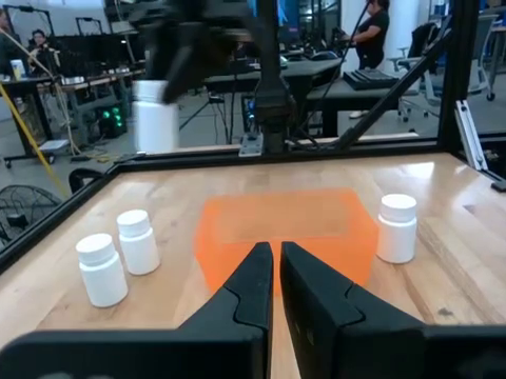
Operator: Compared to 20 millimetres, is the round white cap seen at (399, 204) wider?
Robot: Yes
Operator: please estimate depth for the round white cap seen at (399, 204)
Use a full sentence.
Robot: The z-distance from the camera to the round white cap seen at (399, 204) is 368 millimetres.
